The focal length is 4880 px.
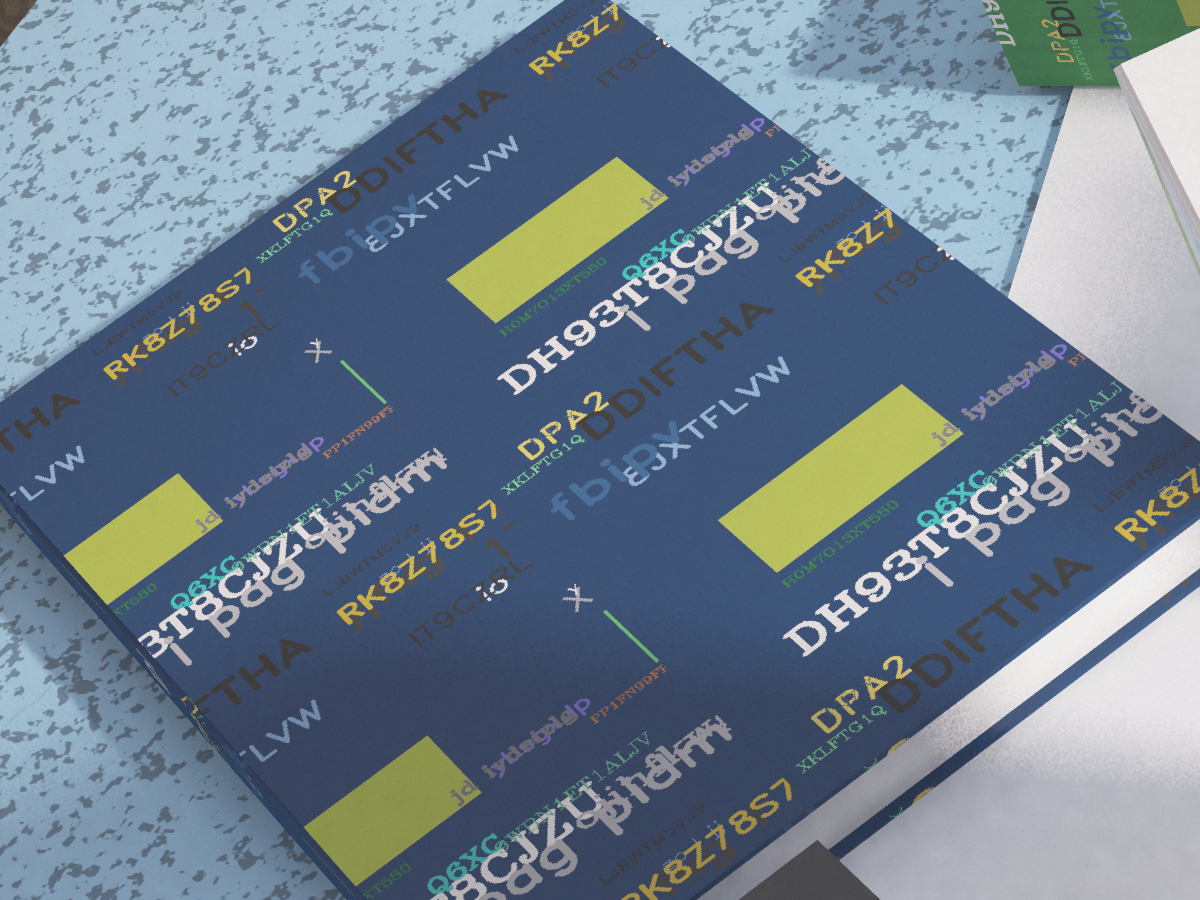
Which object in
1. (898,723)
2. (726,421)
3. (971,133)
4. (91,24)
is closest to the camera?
(898,723)

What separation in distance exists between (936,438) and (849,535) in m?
0.022

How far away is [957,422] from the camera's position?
2.434ft

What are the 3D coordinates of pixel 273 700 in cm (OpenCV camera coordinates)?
(-5.1, 3.9, 75.7)

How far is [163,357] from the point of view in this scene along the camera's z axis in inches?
32.77

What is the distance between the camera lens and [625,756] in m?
0.718

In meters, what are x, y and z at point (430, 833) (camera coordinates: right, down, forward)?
(-0.025, 0.057, 0.722)

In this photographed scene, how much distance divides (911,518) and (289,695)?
0.102m

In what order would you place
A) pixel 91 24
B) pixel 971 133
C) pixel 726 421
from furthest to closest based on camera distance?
1. pixel 91 24
2. pixel 971 133
3. pixel 726 421

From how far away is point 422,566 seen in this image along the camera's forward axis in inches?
30.18

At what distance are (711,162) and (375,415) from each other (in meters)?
0.071

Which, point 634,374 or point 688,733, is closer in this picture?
point 688,733

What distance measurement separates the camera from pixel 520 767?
0.725 metres

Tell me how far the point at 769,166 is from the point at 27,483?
0.136 metres

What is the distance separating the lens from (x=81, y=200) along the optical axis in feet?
2.956

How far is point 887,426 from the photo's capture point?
747 mm

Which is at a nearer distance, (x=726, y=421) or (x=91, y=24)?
(x=726, y=421)

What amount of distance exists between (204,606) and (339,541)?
24 millimetres

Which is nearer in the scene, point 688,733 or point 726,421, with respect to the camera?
point 688,733

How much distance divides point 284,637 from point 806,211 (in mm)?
111

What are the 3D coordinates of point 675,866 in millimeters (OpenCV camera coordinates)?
(11, 60, 697)

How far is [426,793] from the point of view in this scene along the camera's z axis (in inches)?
28.69

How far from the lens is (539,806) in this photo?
71.7 cm
